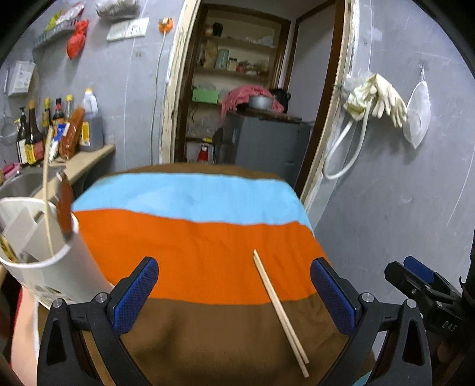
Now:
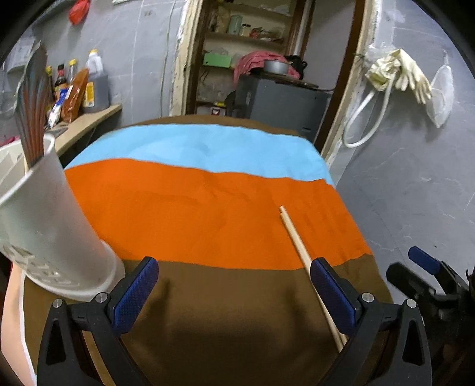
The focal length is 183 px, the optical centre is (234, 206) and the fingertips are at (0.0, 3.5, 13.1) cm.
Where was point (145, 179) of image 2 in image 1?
[138, 230]
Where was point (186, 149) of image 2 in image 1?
[173, 200]
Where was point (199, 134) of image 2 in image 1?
[185, 184]
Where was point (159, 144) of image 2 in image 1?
[149, 194]
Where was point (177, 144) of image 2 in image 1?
[166, 195]
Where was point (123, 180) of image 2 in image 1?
[120, 229]
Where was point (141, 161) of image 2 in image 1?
[134, 212]
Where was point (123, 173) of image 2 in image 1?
[120, 224]
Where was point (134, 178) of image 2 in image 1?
[129, 229]
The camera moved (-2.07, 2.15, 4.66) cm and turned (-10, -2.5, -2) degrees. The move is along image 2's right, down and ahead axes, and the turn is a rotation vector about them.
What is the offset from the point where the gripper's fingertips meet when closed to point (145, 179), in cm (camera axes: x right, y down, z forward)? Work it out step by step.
In image 1: (138, 230)
Lens distortion: too large to triangulate
Depth by eye ≈ 22.1 cm
Right of the camera ≈ -11.9 cm
Down from the camera ≈ -3.6 cm
Offset = (right, down, depth) − fingertips = (-11.9, -3.6, 22.1) − (0.0, 3.5, 13.1) = (-11.9, -7.1, 9.0) cm
Between the fingers? no
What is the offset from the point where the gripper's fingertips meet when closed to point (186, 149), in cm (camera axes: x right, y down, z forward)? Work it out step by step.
In image 1: (173, 200)
Lens distortion: too large to triangulate
Depth by eye ≈ 28.8 cm
Right of the camera ≈ -8.1 cm
Down from the camera ≈ -9.5 cm
Offset = (right, down, depth) − fingertips = (-8.1, -9.5, 28.8) − (0.0, 3.5, 13.1) = (-8.1, -13.0, 15.7) cm
Between the fingers? no
